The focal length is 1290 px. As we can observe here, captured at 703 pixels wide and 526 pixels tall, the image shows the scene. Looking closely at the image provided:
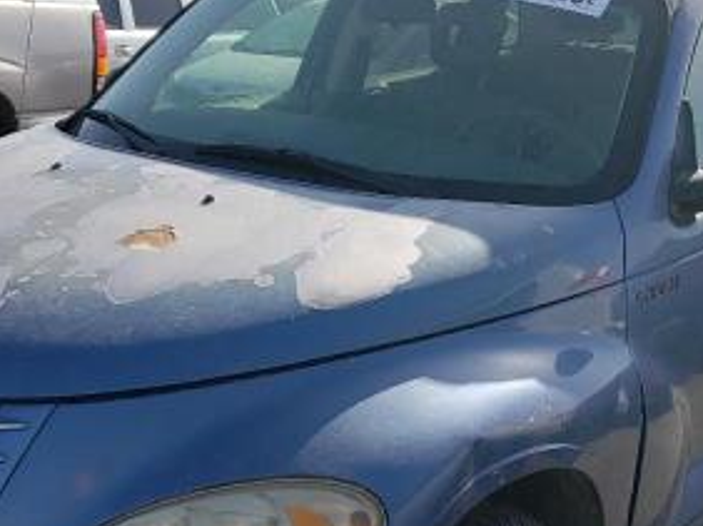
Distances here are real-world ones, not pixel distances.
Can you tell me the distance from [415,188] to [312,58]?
2.89ft

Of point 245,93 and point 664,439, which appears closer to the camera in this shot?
point 664,439

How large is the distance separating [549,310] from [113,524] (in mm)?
1051

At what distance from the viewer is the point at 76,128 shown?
3.60 metres

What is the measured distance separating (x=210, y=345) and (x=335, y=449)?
299mm

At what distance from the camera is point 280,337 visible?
227 centimetres

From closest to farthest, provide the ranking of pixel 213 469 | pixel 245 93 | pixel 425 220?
pixel 213 469 → pixel 425 220 → pixel 245 93

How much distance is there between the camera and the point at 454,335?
245 cm

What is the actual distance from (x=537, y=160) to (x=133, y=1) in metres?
8.25

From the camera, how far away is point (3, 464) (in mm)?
2065

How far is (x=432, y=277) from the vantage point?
2.50 meters

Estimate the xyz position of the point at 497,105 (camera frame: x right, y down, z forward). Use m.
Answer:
(0.35, -0.37, 3.15)

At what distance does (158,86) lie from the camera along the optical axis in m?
3.69

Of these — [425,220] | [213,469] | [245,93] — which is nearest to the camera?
[213,469]

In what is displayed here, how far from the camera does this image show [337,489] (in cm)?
207

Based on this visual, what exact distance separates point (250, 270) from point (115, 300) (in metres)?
0.28

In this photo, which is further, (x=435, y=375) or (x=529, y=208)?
(x=529, y=208)

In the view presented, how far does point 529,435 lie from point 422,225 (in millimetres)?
540

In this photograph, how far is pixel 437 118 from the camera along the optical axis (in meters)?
3.15

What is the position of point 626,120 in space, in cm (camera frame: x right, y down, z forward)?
(63, -32, 303)

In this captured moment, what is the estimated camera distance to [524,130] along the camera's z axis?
10.1 feet

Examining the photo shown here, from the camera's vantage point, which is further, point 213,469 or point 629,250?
point 629,250

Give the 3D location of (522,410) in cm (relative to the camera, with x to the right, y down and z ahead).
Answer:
(31, 27, 238)
